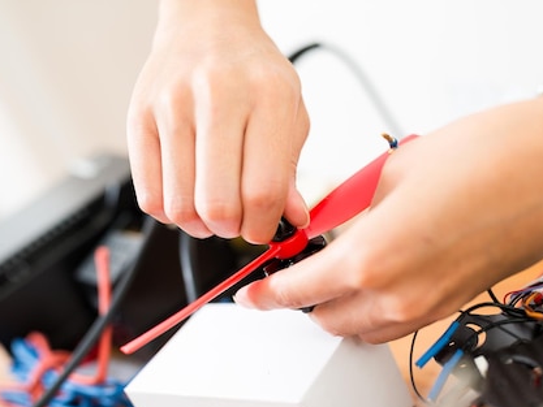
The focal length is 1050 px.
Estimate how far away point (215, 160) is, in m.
0.439
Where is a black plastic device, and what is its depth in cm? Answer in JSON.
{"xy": [61, 264], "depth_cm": 69.5}
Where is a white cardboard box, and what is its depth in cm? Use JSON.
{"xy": [270, 402], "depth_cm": 43.7}
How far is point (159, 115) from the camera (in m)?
0.464
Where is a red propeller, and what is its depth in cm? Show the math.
Position in the image: (289, 245)
Opposite edges: (123, 351), (414, 135)
Size in the image = sqrt((414 - 123)**2 + (351 - 135)**2) = 362 px
Physical size ~ 15.8 cm
Distance = focal length * physical size / size in the image = 1050 * 15.8 / 362 = 45.8 cm
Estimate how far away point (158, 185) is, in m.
0.463
